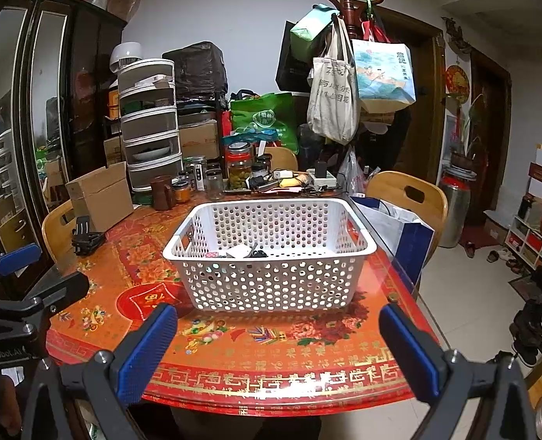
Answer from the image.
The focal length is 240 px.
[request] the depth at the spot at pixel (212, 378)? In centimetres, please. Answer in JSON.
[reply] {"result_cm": 29.0}
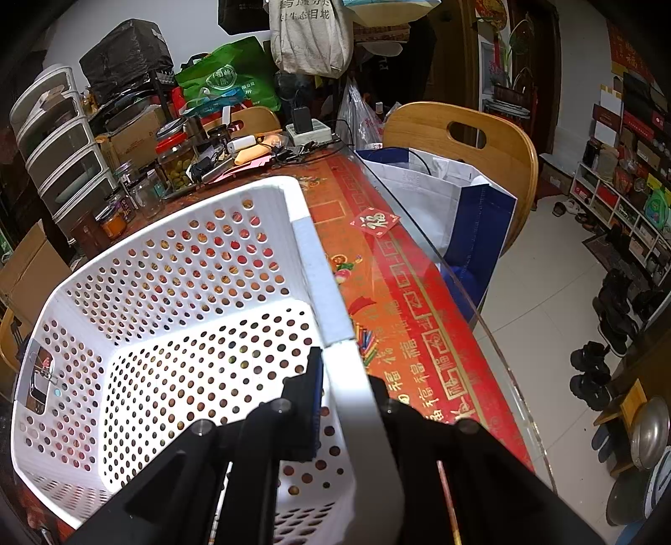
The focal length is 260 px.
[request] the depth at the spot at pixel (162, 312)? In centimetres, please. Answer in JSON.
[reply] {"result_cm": 23.6}
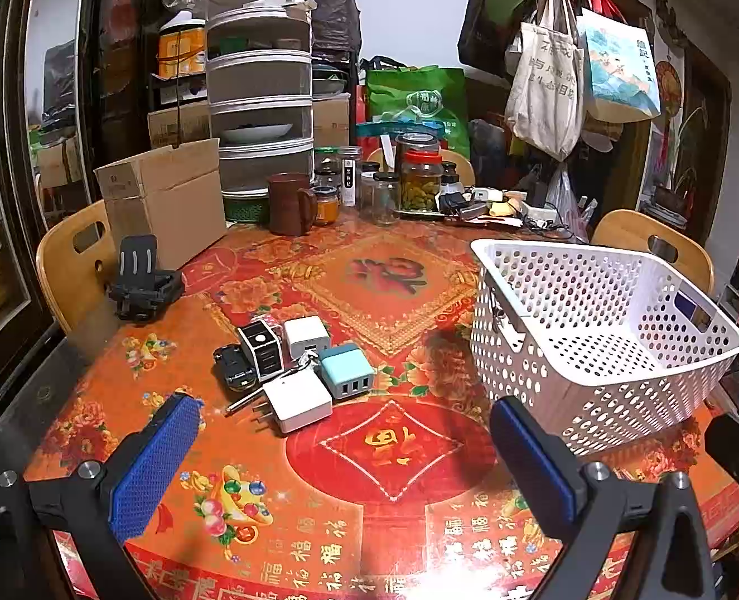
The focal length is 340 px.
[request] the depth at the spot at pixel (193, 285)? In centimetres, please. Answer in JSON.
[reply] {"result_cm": 50.9}
